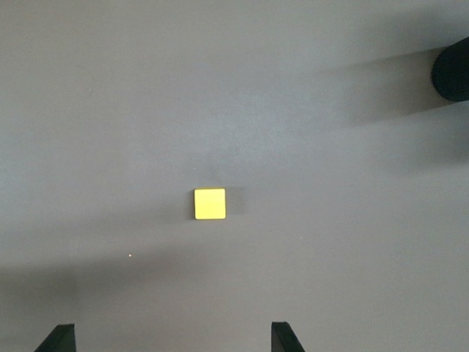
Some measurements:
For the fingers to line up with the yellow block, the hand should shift 38 mm right.
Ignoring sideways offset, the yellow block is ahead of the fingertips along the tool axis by 403 mm.
